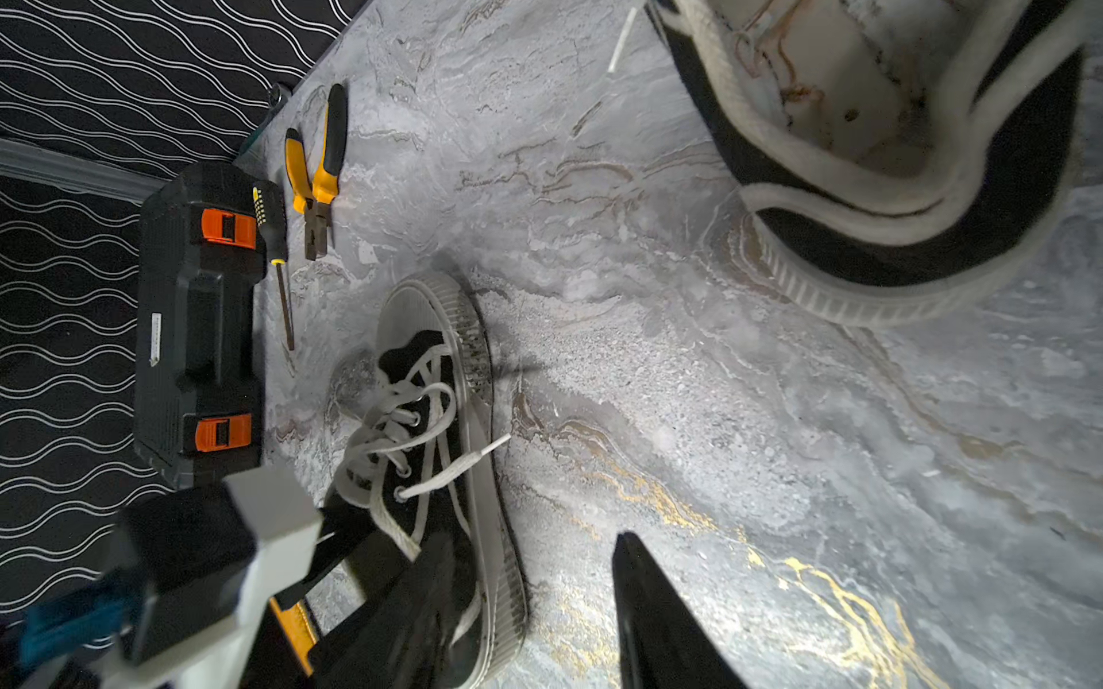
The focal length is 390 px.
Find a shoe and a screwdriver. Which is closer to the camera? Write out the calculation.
Shoe: at (431, 443), depth ~ 24.8 cm
Screwdriver: at (266, 192), depth ~ 45.2 cm
Compare the depths: 24.8 < 45.2
Closer to the camera: shoe
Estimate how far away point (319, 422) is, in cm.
39.5
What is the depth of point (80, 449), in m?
0.564
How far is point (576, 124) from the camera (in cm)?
23.6
